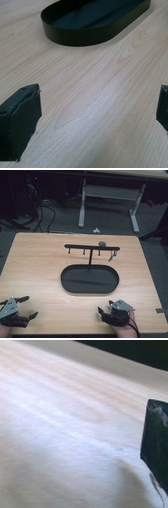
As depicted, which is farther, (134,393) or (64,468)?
(134,393)

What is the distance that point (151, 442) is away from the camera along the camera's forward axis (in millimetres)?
94

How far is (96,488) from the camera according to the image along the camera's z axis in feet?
0.369

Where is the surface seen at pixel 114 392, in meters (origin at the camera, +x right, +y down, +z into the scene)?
(0.015, -0.016, 0.140)

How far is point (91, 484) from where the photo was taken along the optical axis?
0.371 ft

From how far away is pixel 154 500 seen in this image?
11.2 cm

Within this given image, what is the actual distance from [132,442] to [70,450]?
0.028 meters

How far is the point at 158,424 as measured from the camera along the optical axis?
0.089 m

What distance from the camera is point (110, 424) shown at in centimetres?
12.9

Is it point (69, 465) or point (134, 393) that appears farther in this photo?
point (134, 393)

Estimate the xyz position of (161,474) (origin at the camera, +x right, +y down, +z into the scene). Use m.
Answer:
(0.024, 0.016, 0.089)

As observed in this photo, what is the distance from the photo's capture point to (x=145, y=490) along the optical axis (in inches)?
4.47

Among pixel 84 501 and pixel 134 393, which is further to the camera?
pixel 134 393

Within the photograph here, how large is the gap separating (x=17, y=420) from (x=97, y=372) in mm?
52

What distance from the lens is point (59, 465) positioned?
116mm

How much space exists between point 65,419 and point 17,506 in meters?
0.046

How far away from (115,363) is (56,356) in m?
0.034

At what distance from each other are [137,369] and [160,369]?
1.2cm

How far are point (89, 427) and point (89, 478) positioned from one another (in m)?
0.025

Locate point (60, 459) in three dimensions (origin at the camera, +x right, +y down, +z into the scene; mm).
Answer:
(-11, 16, 118)

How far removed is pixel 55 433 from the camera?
0.124 metres
